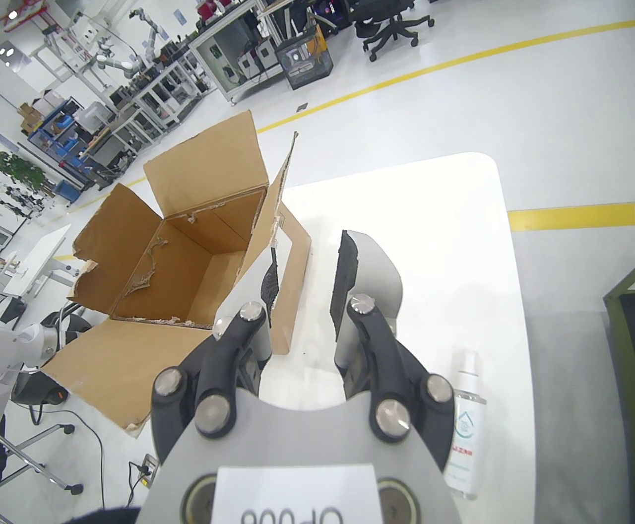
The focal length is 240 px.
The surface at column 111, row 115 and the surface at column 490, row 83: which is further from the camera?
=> The surface at column 111, row 115.
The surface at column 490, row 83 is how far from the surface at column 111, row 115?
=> 19.8 feet.
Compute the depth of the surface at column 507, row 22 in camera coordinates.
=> 5.3 feet.
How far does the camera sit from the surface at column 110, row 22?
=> 13.2 feet.
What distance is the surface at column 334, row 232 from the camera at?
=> 1.6 feet.
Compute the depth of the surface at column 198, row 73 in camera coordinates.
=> 15.3 feet.
